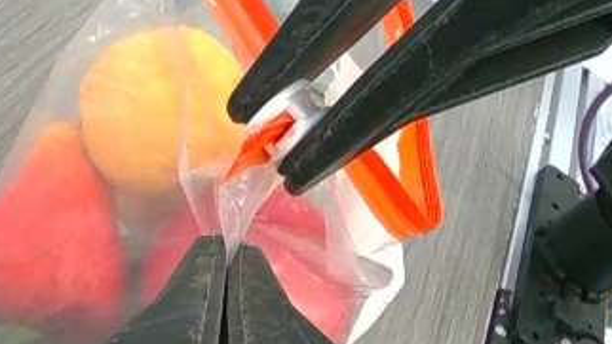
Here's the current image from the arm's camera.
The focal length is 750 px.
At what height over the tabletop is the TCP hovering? Approx. 0.220 m.
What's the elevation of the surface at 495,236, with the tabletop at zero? Approx. 0.000 m.
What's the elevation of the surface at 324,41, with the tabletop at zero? Approx. 0.266 m.
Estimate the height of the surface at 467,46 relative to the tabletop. Approx. 0.281 m.
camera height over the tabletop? Approx. 0.336 m.
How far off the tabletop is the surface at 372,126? Approx. 0.261 m.
